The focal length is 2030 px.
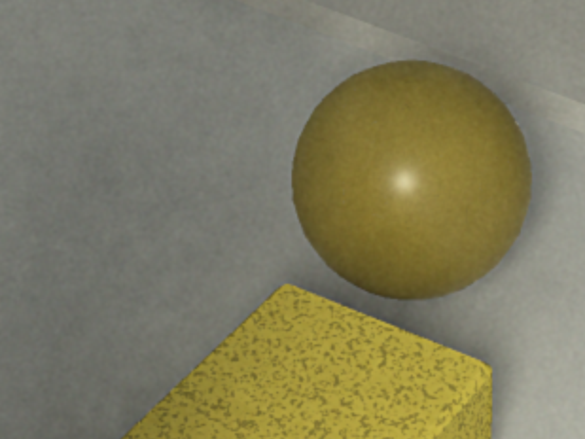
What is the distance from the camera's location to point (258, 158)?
0.633 meters

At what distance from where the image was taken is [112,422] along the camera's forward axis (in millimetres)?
541

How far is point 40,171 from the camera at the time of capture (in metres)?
0.633

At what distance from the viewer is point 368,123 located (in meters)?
0.537

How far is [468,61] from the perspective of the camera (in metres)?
0.651

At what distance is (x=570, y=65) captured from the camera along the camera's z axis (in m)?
0.646

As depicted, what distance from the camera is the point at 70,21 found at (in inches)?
27.66
